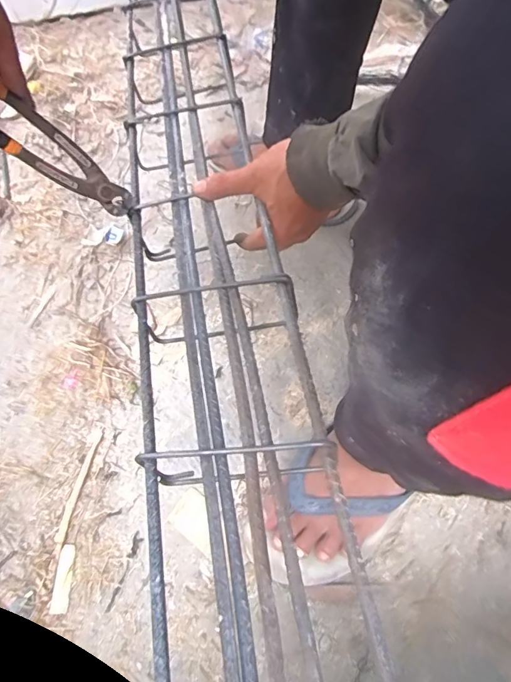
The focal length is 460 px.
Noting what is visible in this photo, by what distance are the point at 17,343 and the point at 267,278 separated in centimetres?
42.4

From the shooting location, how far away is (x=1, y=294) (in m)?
0.687

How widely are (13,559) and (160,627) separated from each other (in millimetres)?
306

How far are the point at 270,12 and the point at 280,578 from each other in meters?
1.219

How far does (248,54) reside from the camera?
1.003 m

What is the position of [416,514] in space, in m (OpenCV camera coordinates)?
(0.169, 0.181, 0.478)

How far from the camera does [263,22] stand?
3.586 feet

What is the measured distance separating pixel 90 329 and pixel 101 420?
133 mm

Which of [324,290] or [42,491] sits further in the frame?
[324,290]

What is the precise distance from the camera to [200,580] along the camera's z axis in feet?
1.511

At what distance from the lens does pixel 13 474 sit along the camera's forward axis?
532 mm

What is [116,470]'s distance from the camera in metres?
0.529

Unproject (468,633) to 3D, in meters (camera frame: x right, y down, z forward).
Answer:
(0.196, 0.269, 0.421)

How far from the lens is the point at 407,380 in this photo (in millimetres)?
104

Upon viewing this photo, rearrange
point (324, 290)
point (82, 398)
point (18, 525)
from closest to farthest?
point (18, 525) → point (82, 398) → point (324, 290)

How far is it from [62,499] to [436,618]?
40.2 cm

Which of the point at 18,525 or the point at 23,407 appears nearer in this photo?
the point at 18,525

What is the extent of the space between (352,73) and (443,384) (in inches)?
22.33

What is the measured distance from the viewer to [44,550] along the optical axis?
1.579ft

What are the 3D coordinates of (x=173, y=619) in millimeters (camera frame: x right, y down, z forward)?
(-80, 270, 443)

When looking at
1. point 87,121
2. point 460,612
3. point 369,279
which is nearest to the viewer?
point 369,279

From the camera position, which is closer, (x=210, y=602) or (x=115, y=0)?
(x=210, y=602)

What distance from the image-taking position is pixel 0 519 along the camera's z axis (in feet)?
1.675
